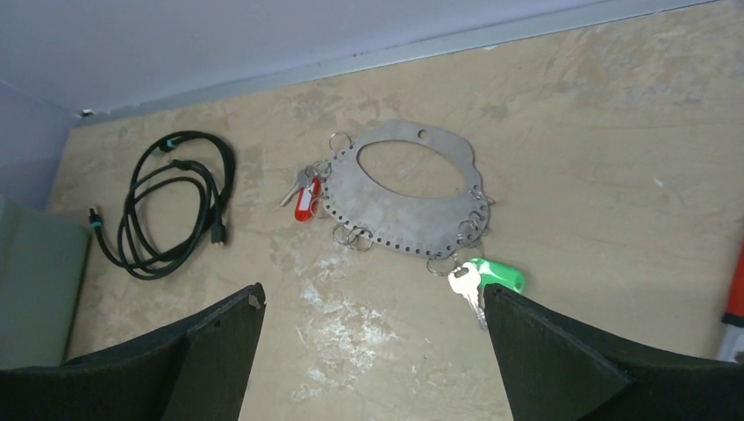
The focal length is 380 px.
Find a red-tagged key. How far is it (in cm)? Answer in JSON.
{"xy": [305, 203], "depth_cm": 38.7}
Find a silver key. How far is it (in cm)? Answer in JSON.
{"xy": [463, 284], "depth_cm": 30.6}
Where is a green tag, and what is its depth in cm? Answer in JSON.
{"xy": [499, 274], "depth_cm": 28.9}
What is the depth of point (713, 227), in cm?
25.0
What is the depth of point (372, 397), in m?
0.313
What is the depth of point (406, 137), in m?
0.362
